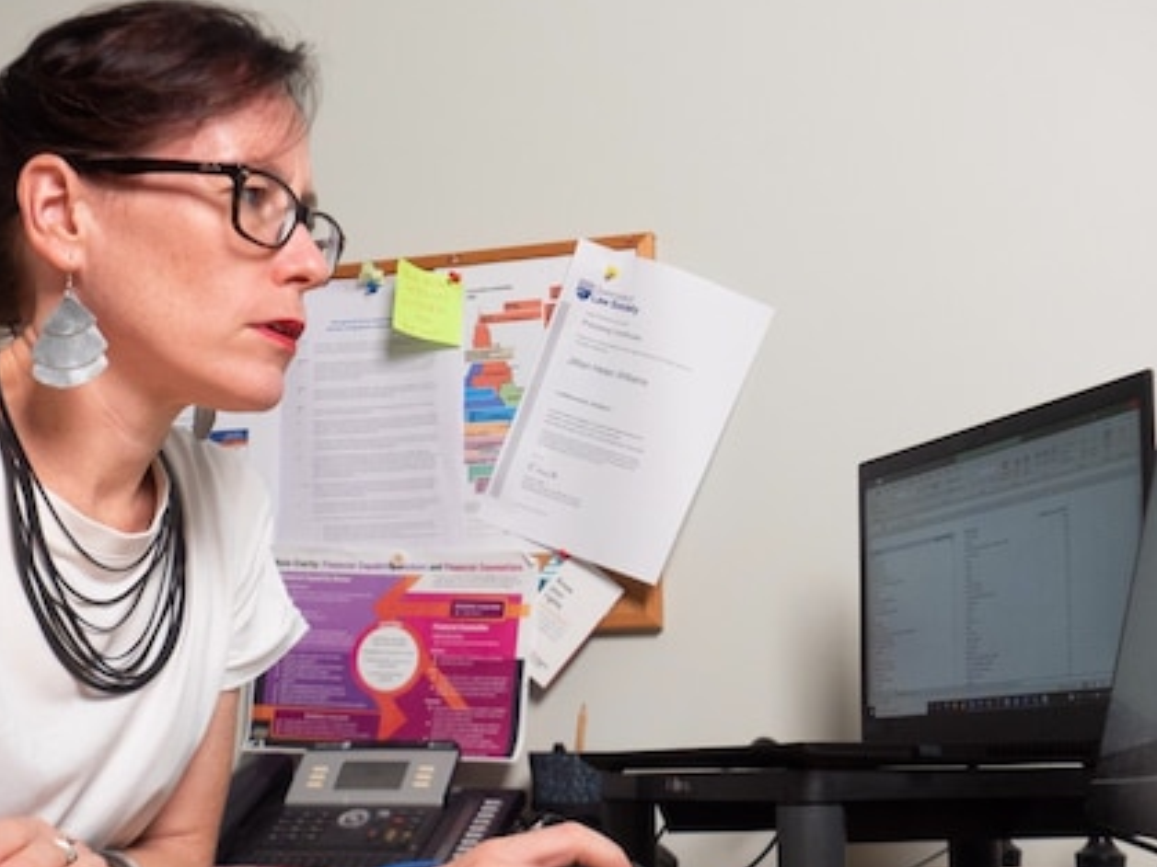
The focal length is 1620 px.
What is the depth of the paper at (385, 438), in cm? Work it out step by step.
Edge pixels: (387, 281), (387, 562)
True span ~ 33.7 cm
Span in the image = 562 - 281 = 281 px
Depth = focal length * true span / span in the image = 1620 * 33.7 / 281 = 194.3 cm
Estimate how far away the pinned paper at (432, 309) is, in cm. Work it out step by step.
Edge pixels: (429, 268), (429, 345)
True span ~ 9.2 cm
Span in the image = 345 - 268 = 77 px
Depth = focal length * true span / span in the image = 1620 * 9.2 / 77 = 193.6 cm
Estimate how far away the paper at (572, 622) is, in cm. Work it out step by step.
Edge pixels: (606, 573), (525, 677)
True span ~ 14.9 cm
Span in the image = sqrt((606 - 525)**2 + (677 - 573)**2) = 132 px
Depth = focal length * true span / span in the image = 1620 * 14.9 / 132 = 182.9 cm
